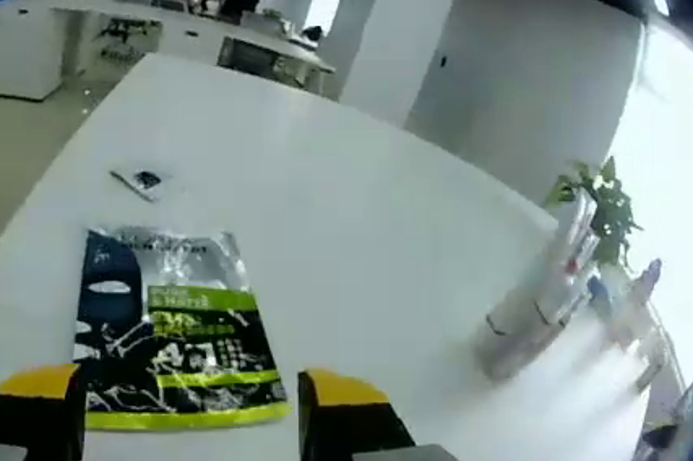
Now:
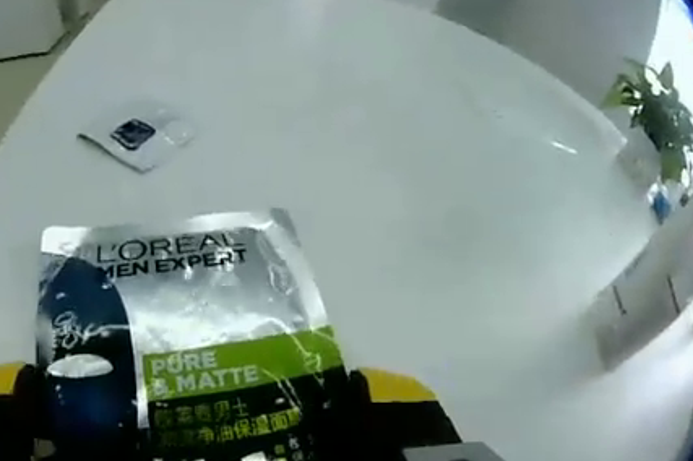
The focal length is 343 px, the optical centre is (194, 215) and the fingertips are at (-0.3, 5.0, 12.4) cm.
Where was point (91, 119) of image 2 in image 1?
[119, 163]
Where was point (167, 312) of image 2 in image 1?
[162, 269]
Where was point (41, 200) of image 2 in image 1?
[82, 206]
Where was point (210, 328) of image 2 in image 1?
[186, 280]
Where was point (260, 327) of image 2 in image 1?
[212, 284]
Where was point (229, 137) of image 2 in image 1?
[208, 192]
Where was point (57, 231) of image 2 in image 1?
[96, 223]
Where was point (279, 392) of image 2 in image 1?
[221, 314]
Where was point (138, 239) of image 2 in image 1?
[147, 234]
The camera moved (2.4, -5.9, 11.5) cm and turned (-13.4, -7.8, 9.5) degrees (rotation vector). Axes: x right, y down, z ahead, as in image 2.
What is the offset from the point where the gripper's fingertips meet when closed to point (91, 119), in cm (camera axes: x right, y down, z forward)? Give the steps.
Same point in image 1: (119, 163)
Lens distortion: small
Corrected for the turn = (119, 163) rotated by (13.4, 7.8, -9.5) degrees = (149, 89)
Shift in x = 149 − 91 = 58 px
Pixels from centre = 149 − 194 = -45 px
Depth = (focal length × move right − pixels from centre × move ahead) / shift = (343 × 2.4 − (-45) × 11.5) / 58 = (823.2 − (-517.5)) / 58 = 1340.7 / 58 = 23.1 cm
Right of the camera ≈ -7.3 cm
Down from the camera ≈ -6.9 cm
From the fingertips = (right, down, depth) − fingertips = (-7.3, -6.9, 23.1) − (-0.3, 5.0, 12.4) = (-7.0, -11.9, 10.7) cm
Would the fingertips close on that exact spot? no
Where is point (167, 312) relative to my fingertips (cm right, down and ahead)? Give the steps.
Same point in image 1: (162, 269)
Lens distortion: small
Corrected for the turn = (162, 269) rotated by (13.4, 7.8, -9.5) degrees = (211, 189)
Shift in y = 189 − 312 = -123 px
Pixels from centre = 189 − 215 = -26 px
Depth = (focal length × move down − pixels from centre × move ahead) / shift = (343 × (-5.9) − (-26) × 11.5) / (-123) = (-2023.7 − (-299)) / (-123) = -1724.7 / (-123) = 14.0 cm
Right of the camera = (x − centre x) × depth / focal length = (167 − 194) × 14.0 / 343 = -1.1 cm
Down from the camera = (y − centre y) × depth / focal length = (312 − 215) × 14.0 / 343 = 4.0 cm
From the fingertips = (right, down, depth) − fingertips = (-1.1, 4.0, 14.0) − (-0.3, 5.0, 12.4) = (-0.8, -1.0, 1.6) cm
Would the fingertips close on that exact spot? no
